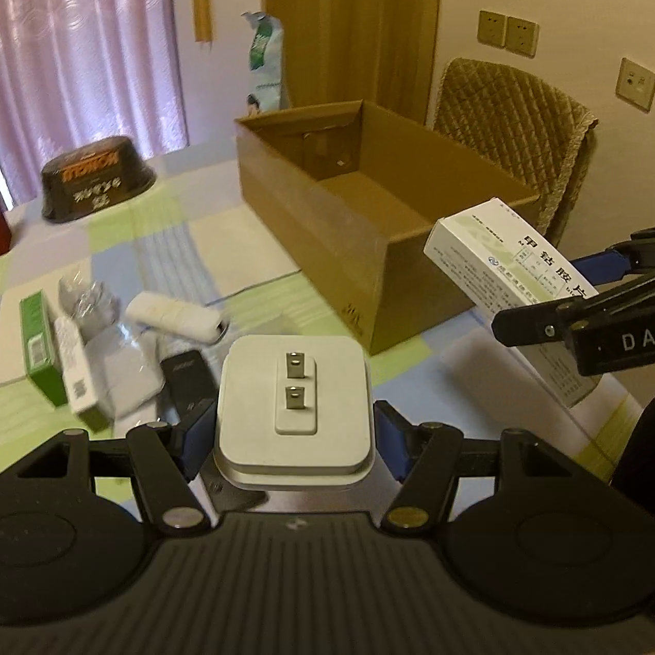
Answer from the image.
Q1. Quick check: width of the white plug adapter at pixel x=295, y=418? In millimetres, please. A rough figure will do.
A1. From the image, the width of the white plug adapter at pixel x=295, y=418 is estimated at 55 millimeters.

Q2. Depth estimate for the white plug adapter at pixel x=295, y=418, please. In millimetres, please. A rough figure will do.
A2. The white plug adapter at pixel x=295, y=418 lies at roughly 130 millimeters from the camera.

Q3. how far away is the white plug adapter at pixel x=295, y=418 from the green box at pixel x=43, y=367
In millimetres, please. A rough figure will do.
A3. Between the green box at pixel x=43, y=367 and the white plug adapter at pixel x=295, y=418, the distance is 263 millimeters.

